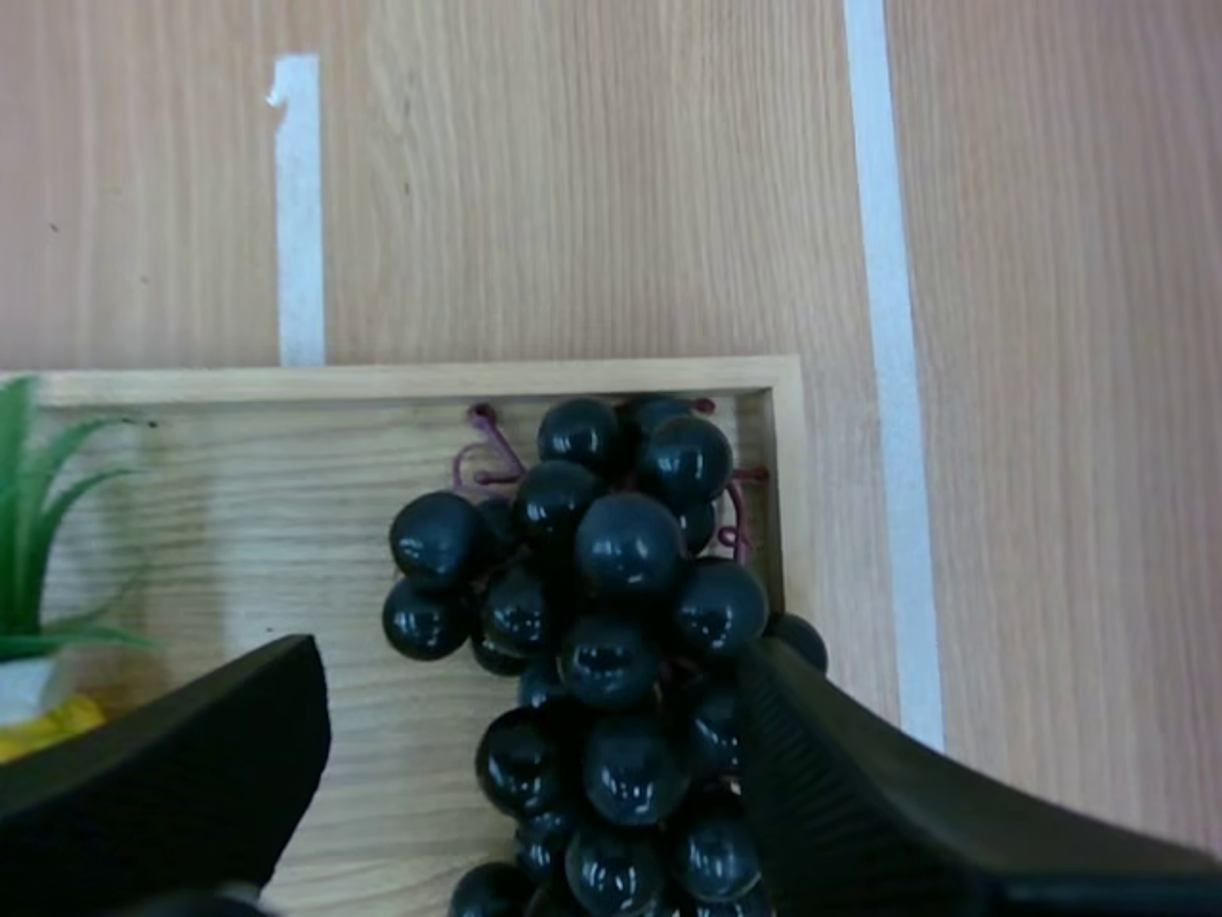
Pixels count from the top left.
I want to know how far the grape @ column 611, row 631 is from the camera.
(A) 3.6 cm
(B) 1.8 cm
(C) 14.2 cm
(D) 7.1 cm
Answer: C
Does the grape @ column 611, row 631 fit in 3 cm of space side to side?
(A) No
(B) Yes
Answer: B
